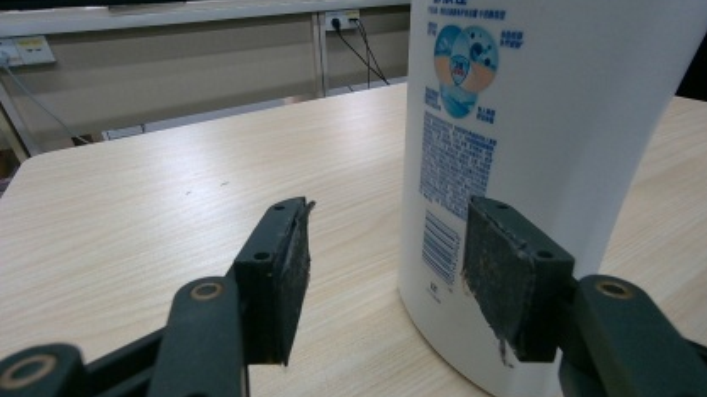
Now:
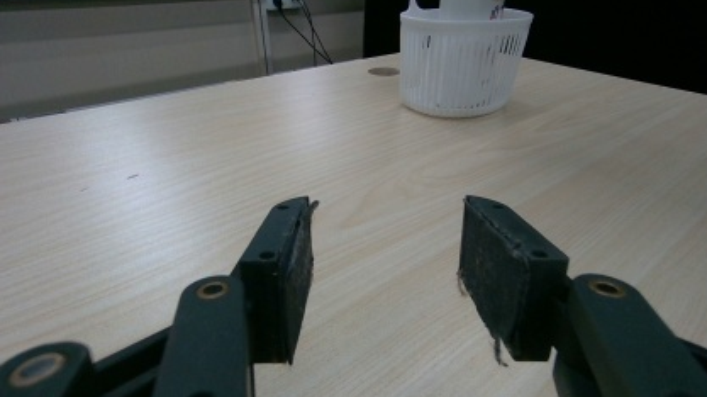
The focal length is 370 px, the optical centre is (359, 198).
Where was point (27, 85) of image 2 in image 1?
[120, 102]
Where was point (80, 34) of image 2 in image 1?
[164, 57]
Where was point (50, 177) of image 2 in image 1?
[155, 184]
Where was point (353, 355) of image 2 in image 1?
[395, 336]
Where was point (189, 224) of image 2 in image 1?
hidden
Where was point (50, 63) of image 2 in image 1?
[138, 83]
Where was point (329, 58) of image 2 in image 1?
[382, 75]
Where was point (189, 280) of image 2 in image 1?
hidden
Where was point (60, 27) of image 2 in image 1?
[149, 52]
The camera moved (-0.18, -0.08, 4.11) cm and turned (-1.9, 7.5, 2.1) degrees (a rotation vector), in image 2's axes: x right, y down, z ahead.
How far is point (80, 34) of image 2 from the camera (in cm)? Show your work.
Same point in image 1: (164, 57)
Lens distortion: small
Corrected for the turn = (164, 57) rotated by (1.9, -7.5, -2.1) degrees = (88, 39)
Shift in x = 88 - 80 = 8 px, too small to triangulate
Estimated depth ≈ 122.4 cm
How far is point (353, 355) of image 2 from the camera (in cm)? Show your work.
Same point in image 1: (395, 336)
Lens distortion: small
Corrected for the turn = (395, 336) rotated by (1.9, -7.5, -2.1) degrees = (351, 321)
Shift in y = 321 - 355 = -34 px
Pixels from centre = 321 - 198 = 123 px
Depth = (focal length · move down - pixels from centre · move ahead) / shift = (370 · (-0.08) - 123 · 4.11) / (-34) = (-29.6 - 505.53) / (-34) = -535.13 / (-34) = 15.7 cm
